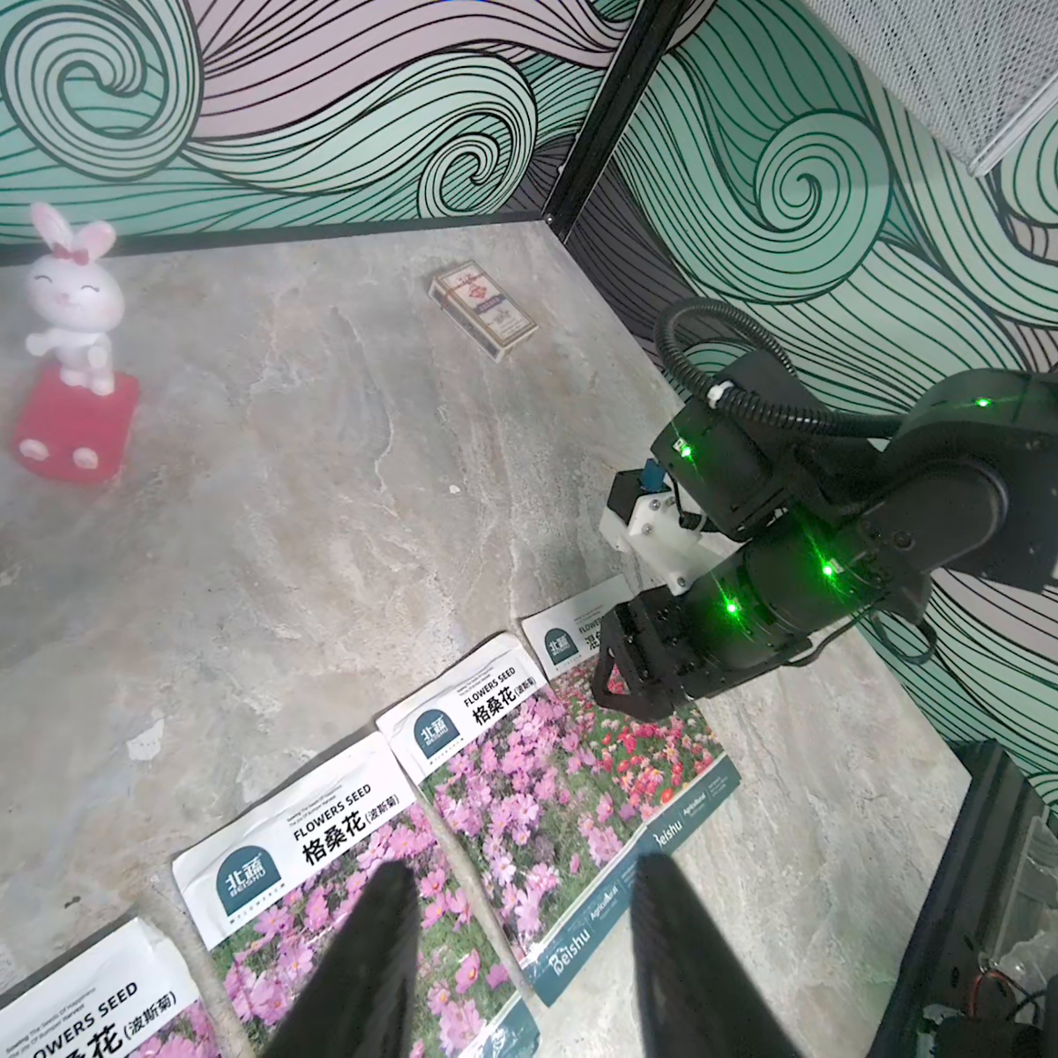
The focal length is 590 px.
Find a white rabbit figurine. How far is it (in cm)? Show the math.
Position in the image: (73, 292)
Edge pixels: (70, 385), (79, 232)
Size in pixels = √((79 - 70)² + (385 - 232)²) = 153 px
True size ≈ 8.4 cm
Depth = focal length × true size / size in pixels = 590 × 8.4 / 153 = 32.4 cm
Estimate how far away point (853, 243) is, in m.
0.543
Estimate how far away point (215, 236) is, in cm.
46.7
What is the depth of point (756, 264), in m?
0.605
